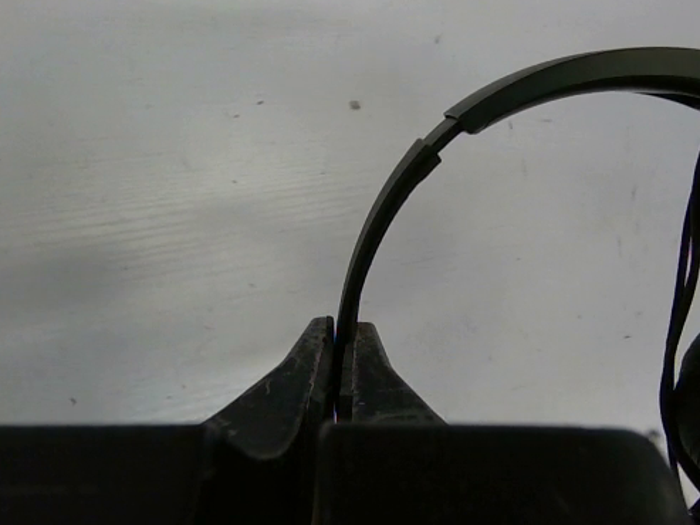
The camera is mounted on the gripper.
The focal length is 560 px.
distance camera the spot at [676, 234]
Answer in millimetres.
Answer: 434
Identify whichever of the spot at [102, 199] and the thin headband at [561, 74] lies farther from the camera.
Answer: spot at [102, 199]
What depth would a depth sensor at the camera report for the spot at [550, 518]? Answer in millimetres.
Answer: 30
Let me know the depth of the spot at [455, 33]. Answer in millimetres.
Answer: 350
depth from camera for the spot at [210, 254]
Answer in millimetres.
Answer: 290
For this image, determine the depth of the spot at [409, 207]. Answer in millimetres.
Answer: 337
